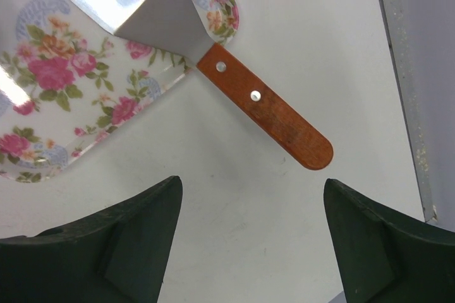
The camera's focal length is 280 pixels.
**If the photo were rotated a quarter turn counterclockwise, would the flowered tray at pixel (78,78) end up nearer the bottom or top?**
Bottom.

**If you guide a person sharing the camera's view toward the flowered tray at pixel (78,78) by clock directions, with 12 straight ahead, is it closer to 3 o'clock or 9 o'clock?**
9 o'clock.

